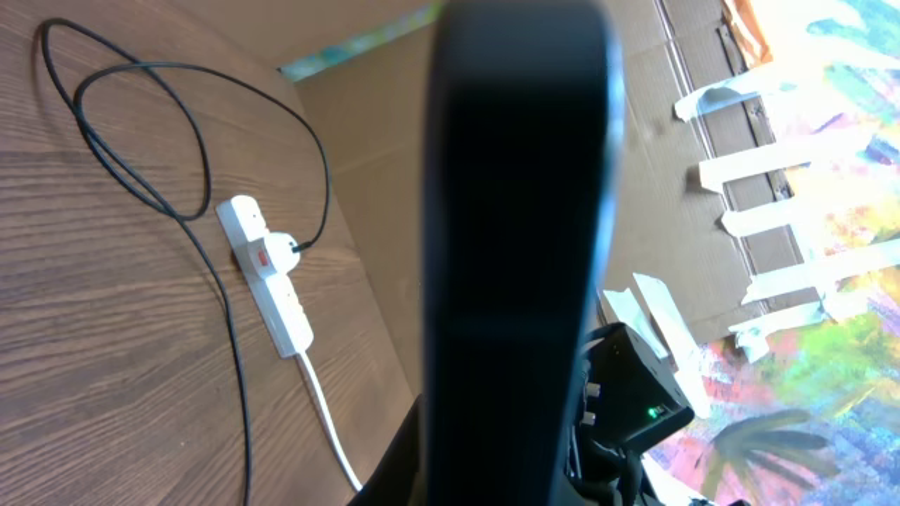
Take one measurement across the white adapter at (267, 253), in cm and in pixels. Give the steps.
True size ≈ 20.3 cm
Opposite edges: (242, 196), (308, 346)
Size in pixels = √((308 - 242)² + (346 - 196)²) = 164 px
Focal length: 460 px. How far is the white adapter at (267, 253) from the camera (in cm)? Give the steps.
Distance from the camera = focal length · true size / size in pixels = 460 · 20.3 / 164 = 56.9 cm
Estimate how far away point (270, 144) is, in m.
0.76
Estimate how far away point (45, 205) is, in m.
0.34
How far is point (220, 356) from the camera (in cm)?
45.7
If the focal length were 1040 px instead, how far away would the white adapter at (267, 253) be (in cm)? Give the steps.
Distance from the camera = focal length · true size / size in pixels = 1040 · 20.3 / 164 = 128.7 cm
